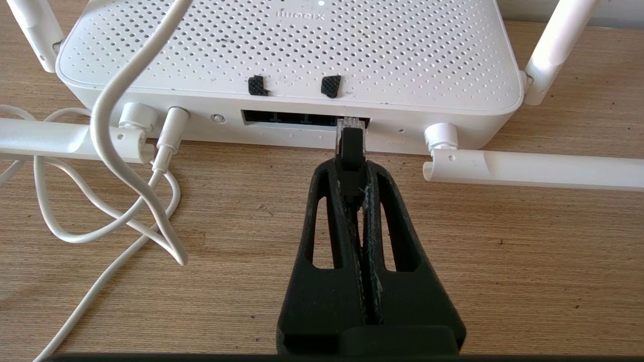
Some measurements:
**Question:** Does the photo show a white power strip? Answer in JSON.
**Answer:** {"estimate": false}

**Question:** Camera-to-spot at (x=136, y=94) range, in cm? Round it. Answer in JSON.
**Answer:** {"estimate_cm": 15}

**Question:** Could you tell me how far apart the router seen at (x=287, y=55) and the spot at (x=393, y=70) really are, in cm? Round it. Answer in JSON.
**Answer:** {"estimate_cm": 5}

